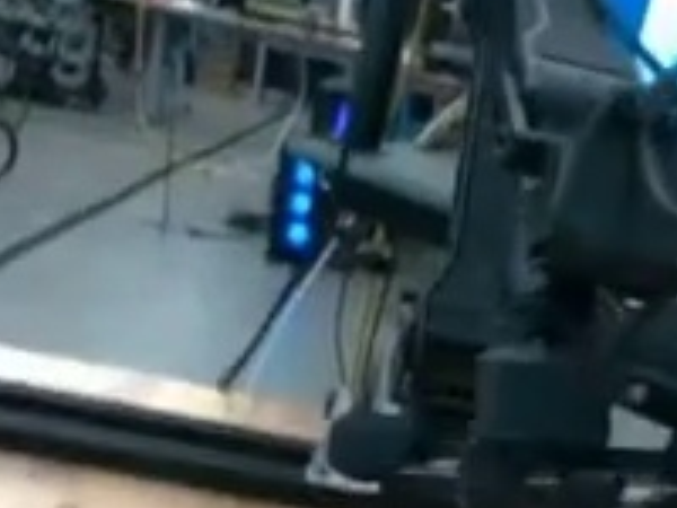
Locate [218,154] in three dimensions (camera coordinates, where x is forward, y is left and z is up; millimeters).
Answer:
(6147, 605, 514)

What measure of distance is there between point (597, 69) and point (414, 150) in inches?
29.77

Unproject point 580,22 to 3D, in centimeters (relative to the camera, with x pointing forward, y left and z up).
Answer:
(57.8, -12.8, 12.1)

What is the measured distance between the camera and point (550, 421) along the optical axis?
44.9cm

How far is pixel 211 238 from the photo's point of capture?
190.56 inches

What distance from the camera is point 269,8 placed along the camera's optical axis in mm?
5573

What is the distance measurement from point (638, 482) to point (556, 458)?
0.135 feet

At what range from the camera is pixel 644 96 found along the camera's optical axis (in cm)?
43.1

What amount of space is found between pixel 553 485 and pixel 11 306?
11.024 ft

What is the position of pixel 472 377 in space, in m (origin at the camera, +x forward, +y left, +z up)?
(0.689, -0.086, -0.078)

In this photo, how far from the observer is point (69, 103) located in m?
5.99

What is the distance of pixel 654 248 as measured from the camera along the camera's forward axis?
427mm

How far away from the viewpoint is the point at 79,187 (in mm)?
5279

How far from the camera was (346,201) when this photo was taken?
4.172ft

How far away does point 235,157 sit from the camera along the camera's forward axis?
615.0cm
